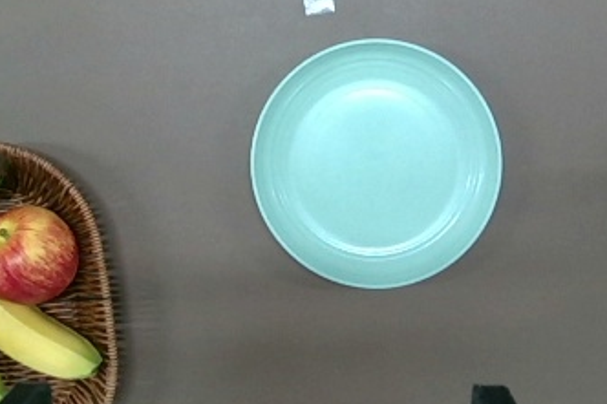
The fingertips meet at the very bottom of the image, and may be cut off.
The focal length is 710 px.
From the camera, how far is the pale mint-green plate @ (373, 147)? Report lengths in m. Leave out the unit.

0.576

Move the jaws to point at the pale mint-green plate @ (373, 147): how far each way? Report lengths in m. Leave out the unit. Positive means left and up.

-0.062, +0.014

